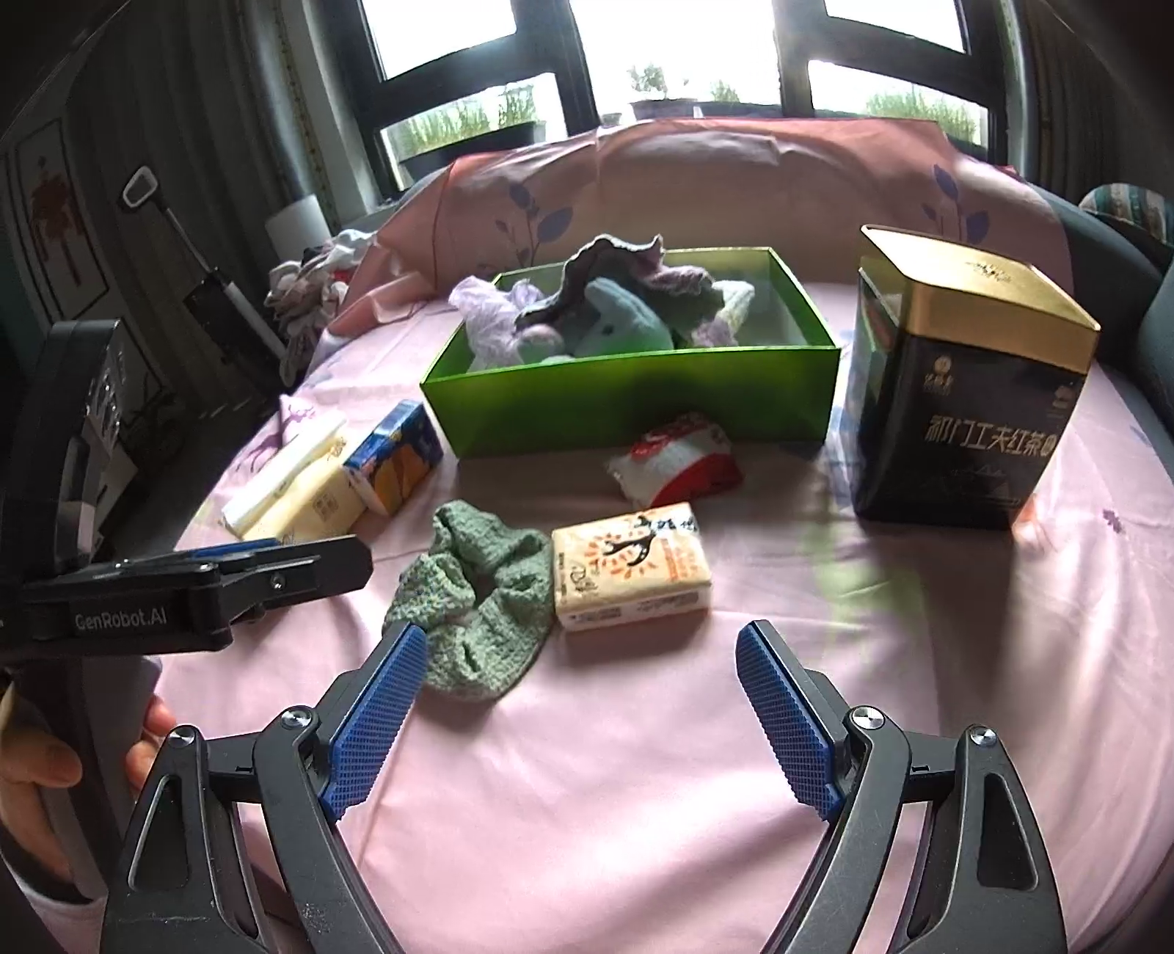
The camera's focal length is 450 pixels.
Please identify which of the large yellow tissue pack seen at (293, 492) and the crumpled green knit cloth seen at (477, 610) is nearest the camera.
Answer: crumpled green knit cloth
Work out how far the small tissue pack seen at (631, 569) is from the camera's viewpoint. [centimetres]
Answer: 20.6
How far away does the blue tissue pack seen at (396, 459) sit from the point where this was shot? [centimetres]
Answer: 29.6
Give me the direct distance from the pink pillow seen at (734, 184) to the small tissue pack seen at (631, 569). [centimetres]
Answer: 52.4
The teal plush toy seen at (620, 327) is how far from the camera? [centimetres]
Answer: 26.5
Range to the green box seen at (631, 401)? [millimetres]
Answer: 273
